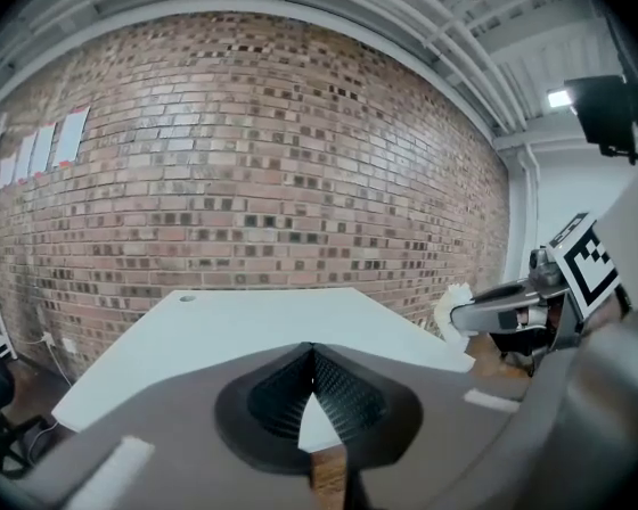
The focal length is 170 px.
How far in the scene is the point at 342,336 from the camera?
0.41 m

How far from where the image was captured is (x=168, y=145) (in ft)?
1.57

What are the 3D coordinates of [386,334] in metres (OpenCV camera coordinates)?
(0.185, 0.212, 0.424)

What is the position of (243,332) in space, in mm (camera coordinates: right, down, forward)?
(-183, 191, 373)

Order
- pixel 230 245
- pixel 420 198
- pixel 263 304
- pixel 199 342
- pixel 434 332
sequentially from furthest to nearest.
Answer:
pixel 434 332 > pixel 420 198 > pixel 230 245 > pixel 263 304 > pixel 199 342

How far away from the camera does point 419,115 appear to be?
91.8cm

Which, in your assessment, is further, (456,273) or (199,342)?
(456,273)

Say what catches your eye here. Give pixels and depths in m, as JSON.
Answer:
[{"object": "tissue", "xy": [451, 306], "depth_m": 0.172}, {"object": "tabletop", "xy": [229, 321], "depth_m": 0.411}]

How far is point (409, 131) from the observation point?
0.89m

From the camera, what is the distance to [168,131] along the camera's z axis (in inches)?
18.30

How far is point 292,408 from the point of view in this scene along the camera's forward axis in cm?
7.6

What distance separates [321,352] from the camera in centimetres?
9.3

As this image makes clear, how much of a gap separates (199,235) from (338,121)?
822mm

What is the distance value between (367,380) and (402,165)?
1.11 m

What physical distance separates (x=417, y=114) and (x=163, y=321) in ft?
5.53

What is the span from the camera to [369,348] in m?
0.36

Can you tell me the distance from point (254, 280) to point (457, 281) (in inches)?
63.19

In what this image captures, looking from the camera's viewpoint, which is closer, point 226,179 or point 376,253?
point 226,179
